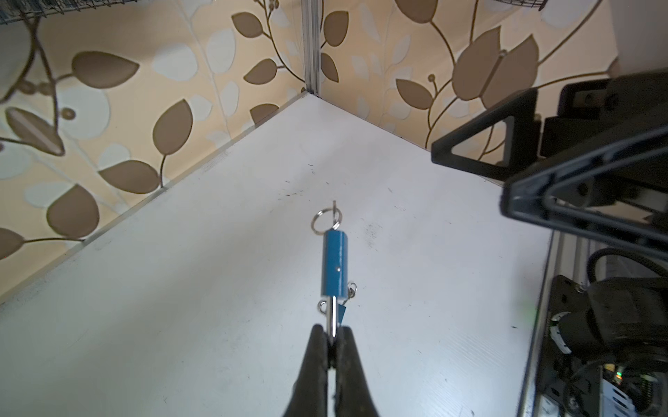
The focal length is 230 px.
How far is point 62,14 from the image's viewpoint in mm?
311

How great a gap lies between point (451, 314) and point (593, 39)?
480 mm

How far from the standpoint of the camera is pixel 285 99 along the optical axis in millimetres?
720

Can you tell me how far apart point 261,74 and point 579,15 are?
629 mm

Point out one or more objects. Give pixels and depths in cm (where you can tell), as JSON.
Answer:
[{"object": "white table", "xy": [181, 325], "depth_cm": 36.1}, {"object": "key", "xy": [334, 207]}, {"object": "blue padlock", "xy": [333, 267], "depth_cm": 9.4}]

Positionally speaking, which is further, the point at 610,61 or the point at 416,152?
the point at 416,152

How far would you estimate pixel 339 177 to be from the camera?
0.540m

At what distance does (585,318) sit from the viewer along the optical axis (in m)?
0.321

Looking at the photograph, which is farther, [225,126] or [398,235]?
[225,126]

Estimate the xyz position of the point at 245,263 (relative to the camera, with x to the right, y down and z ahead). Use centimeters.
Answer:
(-15.8, 9.3, 41.8)

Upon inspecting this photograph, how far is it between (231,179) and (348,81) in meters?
0.443

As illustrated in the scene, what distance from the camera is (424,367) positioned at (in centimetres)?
34.1

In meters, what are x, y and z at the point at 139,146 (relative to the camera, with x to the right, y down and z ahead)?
(-0.381, -0.115, 0.456)

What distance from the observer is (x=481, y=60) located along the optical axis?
483 mm

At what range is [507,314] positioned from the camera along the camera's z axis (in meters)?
0.385

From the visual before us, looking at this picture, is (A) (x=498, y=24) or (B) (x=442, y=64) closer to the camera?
(A) (x=498, y=24)

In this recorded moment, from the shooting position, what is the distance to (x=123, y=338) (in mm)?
348

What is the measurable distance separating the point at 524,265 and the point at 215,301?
55.5cm
